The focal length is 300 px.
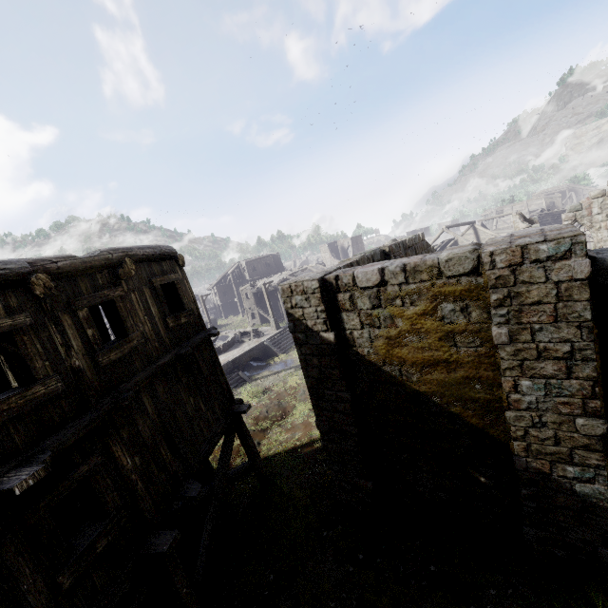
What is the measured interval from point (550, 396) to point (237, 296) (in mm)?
47506

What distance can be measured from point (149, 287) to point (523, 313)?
8317mm

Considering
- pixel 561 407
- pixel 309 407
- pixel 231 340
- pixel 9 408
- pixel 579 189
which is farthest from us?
pixel 579 189

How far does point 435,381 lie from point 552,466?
235cm

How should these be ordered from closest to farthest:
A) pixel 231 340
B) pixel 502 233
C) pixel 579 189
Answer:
pixel 231 340, pixel 502 233, pixel 579 189

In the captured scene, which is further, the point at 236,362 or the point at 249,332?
the point at 249,332

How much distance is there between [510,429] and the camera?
5.73 m

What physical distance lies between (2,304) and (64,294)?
1.02 m

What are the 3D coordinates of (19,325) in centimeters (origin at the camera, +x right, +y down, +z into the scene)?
(-458, 34, 489)

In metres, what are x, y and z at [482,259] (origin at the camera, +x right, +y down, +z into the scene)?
(3.19, -0.79, 5.44)

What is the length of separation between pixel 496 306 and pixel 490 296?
0.19 metres

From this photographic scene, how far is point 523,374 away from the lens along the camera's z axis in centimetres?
532

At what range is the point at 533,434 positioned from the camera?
554 cm

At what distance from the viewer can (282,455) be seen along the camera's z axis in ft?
46.0

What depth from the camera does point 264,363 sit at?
85.4 feet

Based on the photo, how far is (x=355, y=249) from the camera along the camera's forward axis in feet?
184

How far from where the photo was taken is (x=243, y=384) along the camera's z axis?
2269 cm

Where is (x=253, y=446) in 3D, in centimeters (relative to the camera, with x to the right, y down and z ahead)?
(-184, 515, 1103)

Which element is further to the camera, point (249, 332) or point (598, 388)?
point (249, 332)

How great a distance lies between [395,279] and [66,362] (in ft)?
21.4

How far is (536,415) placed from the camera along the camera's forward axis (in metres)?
5.41

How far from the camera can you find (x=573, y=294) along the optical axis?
463 cm

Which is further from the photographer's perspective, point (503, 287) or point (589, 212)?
point (589, 212)
